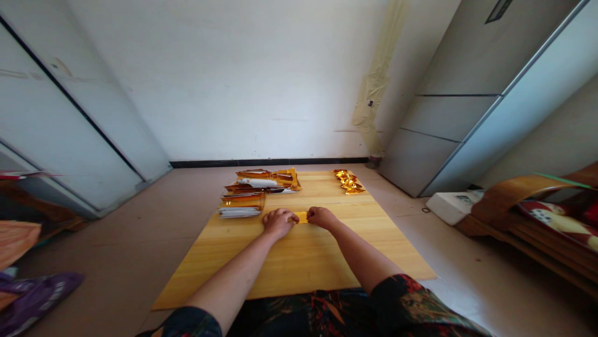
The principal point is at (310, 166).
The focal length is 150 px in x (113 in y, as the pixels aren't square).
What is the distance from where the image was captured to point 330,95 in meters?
1.456

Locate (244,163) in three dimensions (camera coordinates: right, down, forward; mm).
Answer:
(-819, -44, 1815)

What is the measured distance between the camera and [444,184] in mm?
1395

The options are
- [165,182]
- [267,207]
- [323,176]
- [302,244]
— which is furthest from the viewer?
[165,182]

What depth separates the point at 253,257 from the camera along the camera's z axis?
0.298 metres

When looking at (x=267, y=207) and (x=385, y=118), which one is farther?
(x=385, y=118)

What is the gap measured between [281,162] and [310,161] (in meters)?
0.395

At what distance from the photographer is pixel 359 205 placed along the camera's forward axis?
0.574 m

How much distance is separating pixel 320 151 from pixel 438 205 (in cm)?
126.9

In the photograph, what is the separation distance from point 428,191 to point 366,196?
3.950ft

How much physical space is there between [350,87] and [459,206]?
158.9 cm

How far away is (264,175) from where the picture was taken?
2.277 ft

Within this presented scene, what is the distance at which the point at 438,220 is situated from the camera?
116.9cm

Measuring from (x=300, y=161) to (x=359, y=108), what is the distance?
107.0 centimetres

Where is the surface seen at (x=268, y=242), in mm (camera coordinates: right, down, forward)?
(-98, 237, 345)

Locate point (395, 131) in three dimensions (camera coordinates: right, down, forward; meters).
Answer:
(0.956, -0.513, 1.648)

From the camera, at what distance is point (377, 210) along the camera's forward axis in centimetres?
55.5

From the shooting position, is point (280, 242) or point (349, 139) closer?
point (280, 242)

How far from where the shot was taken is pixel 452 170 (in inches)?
48.67

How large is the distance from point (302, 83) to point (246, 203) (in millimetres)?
1486

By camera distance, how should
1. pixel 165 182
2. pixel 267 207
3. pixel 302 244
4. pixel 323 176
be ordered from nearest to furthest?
1. pixel 302 244
2. pixel 267 207
3. pixel 323 176
4. pixel 165 182

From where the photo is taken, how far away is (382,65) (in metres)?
1.303

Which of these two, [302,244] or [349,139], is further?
[349,139]
